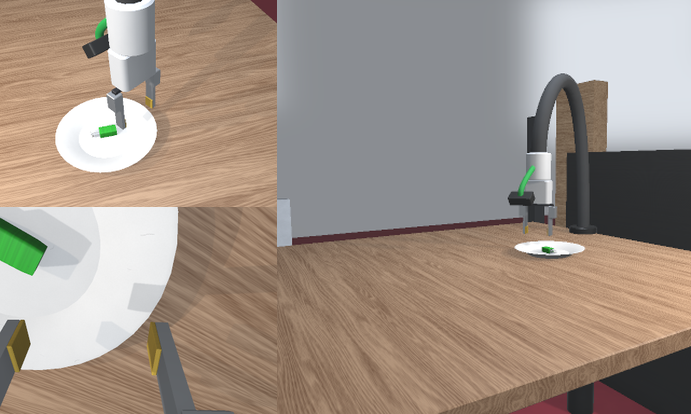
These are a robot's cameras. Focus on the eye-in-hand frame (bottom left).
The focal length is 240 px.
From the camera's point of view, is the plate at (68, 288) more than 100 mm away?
Yep
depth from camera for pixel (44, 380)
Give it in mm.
195 mm
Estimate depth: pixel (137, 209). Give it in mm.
114 mm
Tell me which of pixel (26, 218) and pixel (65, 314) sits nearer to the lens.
Pixel (26, 218)
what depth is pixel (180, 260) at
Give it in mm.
146 mm
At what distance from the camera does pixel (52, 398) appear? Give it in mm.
211 mm
